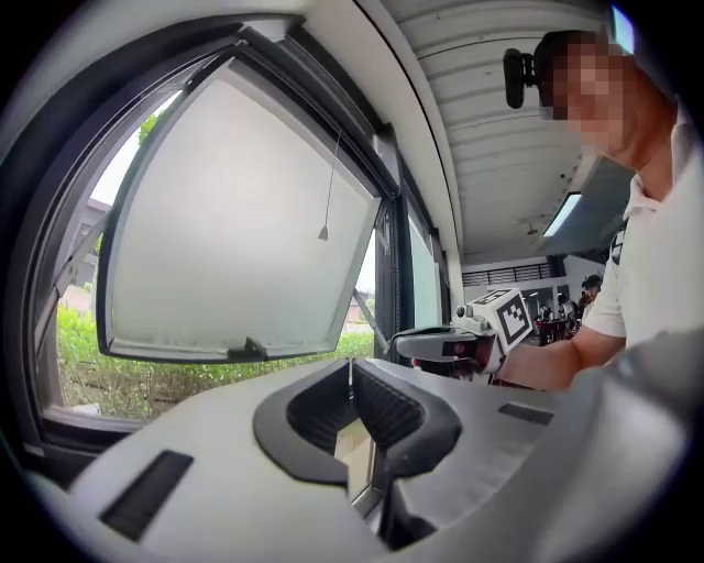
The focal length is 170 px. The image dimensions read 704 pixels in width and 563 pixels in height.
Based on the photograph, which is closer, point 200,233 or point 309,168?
point 200,233

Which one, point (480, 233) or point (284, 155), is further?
point (480, 233)

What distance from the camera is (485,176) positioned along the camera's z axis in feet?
4.91

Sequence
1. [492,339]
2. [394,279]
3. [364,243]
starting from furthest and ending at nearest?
[364,243] → [394,279] → [492,339]

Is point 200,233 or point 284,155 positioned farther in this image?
point 284,155

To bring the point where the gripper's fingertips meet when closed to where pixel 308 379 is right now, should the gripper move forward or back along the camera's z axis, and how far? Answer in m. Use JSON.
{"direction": "back", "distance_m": 0.033}

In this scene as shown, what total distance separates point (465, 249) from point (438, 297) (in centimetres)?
225.3

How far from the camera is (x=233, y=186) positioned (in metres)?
0.35

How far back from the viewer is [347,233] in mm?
705

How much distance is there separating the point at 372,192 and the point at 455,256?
2946mm

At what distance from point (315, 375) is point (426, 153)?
1690 mm

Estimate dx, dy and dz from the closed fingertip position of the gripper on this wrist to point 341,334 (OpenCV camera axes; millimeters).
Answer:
(-48, 200, 634)

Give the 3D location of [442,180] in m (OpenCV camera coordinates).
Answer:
(0.937, -1.008, 1.410)

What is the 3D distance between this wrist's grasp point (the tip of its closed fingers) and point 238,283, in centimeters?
44.9

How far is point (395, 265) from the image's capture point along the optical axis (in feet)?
2.19

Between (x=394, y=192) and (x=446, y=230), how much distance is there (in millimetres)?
2070

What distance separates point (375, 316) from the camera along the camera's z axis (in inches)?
27.30

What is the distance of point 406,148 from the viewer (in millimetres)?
1135

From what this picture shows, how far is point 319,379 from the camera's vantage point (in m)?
0.08

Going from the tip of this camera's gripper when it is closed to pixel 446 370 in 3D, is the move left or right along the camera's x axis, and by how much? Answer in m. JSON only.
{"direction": "right", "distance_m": 0.128}

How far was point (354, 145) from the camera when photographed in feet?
1.58

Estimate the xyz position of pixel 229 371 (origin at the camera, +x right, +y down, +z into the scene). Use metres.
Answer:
(-0.382, 0.289, 0.419)

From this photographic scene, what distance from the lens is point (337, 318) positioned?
2.455 ft

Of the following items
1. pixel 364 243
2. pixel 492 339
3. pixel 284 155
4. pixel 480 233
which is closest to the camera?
pixel 492 339

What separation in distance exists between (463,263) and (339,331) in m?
4.13

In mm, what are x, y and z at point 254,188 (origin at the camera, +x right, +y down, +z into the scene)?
(-264, -254, 389)

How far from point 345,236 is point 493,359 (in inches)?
25.51
